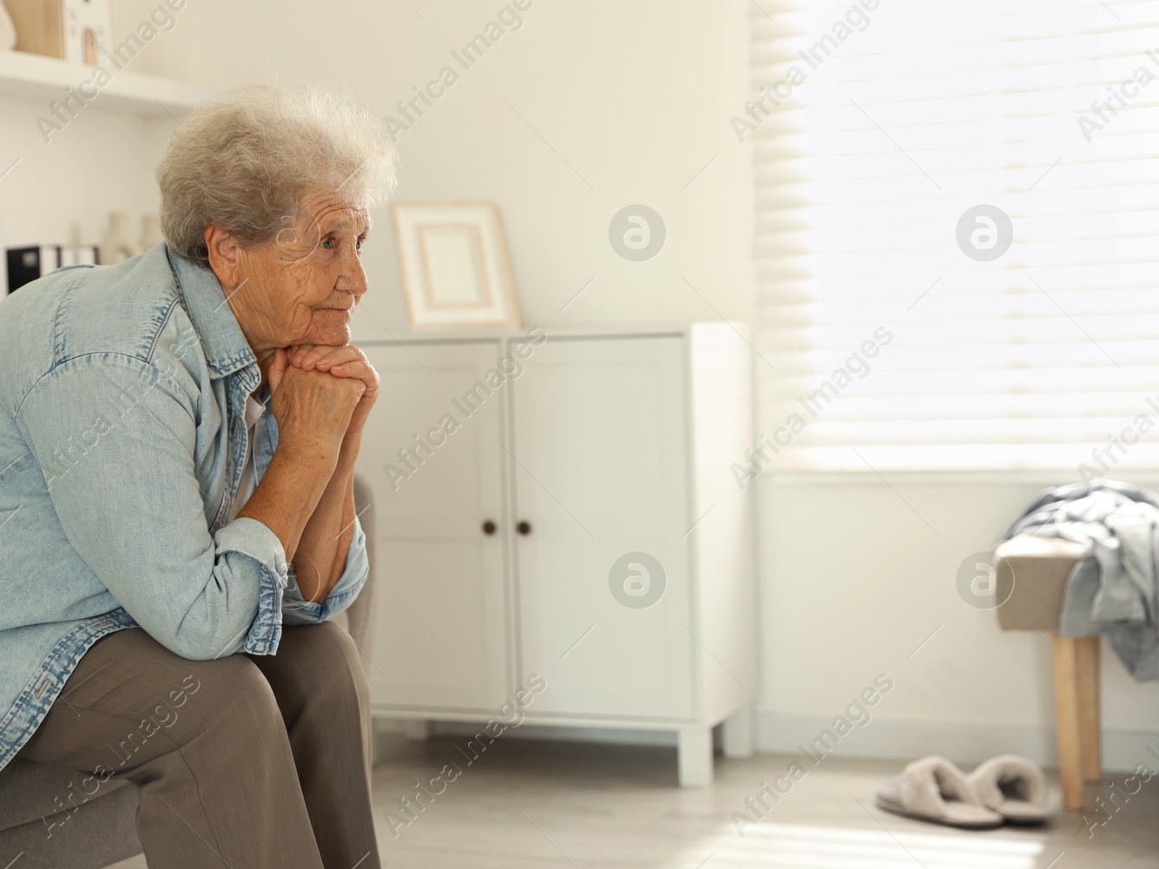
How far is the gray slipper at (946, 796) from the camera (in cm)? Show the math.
Edge pixels: (876, 793), (1002, 820)
Real size across the view ≈ 25.9 cm
Size in the image = √((1002 − 876)² + (820 − 793)²) = 129 px
Focal length ≈ 1290 px
Distance = focal length × real size / size in the image = 1290 × 25.9 / 129 = 259.0 cm
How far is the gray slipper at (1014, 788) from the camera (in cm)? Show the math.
Edge pixels: (969, 782), (1045, 782)
Real size across the view ≈ 15.5 cm
Size in the image = 1045 − 969 = 76 px
Distance = focal length × real size / size in the image = 1290 × 15.5 / 76 = 263.1 cm
